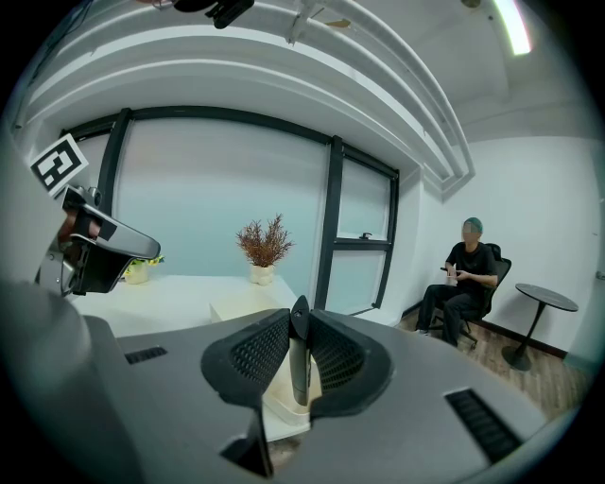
For the log: distance between pixel (x=376, y=138) and pixel (x=366, y=230)?
A. 3.63m
B. 0.84m
C. 1.75m
-> B
Can you tell how far pixel (x=344, y=313) is from the camera?
A. 2.33m
B. 1.42m
-> B
How much farther off is pixel (x=366, y=230) than pixel (x=329, y=204)?
A. 0.18m
B. 0.30m
-> B
quick check: pixel (x=359, y=217) or pixel (x=311, y=227) closer to cam?
A. pixel (x=359, y=217)
B. pixel (x=311, y=227)
-> B
distance camera pixel (x=373, y=243)
A. 1.34m
B. 2.57m
C. 4.91m
-> A
Depth to pixel (x=376, y=138), please.
A. 0.24m
B. 0.47m
C. 0.92m
-> C
